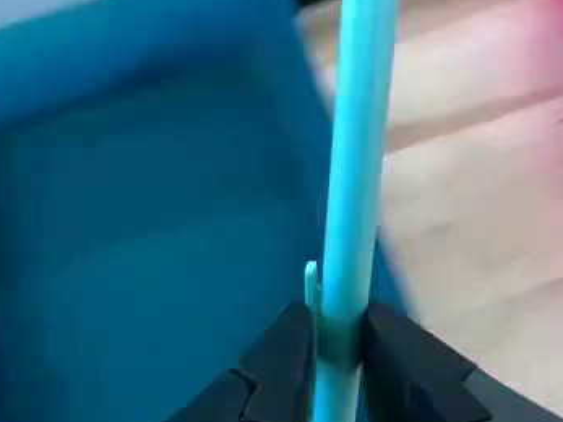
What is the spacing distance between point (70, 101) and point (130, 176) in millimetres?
49

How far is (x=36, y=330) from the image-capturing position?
0.25m

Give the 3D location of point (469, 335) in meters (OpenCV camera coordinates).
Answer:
(0.090, 0.059, 0.245)

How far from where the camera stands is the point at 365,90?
87 millimetres

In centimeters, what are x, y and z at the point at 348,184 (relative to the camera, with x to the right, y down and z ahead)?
(1.2, -0.5, 9.2)

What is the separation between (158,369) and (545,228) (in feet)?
0.66

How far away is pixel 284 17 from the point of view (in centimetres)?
22.6

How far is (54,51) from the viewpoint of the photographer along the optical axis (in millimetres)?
238

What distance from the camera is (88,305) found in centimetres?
25.5

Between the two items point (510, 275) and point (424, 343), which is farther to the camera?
point (510, 275)

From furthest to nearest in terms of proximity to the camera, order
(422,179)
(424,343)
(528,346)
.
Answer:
(422,179), (528,346), (424,343)

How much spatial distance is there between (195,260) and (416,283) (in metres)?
0.11

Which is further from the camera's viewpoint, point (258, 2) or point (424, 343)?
point (258, 2)

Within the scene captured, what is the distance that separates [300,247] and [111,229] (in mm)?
95

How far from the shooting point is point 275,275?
255 mm

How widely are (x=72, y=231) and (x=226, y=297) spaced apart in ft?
0.28

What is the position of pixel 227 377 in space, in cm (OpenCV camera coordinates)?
(-0.7, 2.3, 7.2)

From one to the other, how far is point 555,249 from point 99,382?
230mm

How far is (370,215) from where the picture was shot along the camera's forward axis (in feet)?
0.31

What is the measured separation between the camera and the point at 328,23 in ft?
0.97

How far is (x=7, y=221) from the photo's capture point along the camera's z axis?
0.27 meters

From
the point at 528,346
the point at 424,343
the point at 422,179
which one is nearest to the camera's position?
the point at 424,343
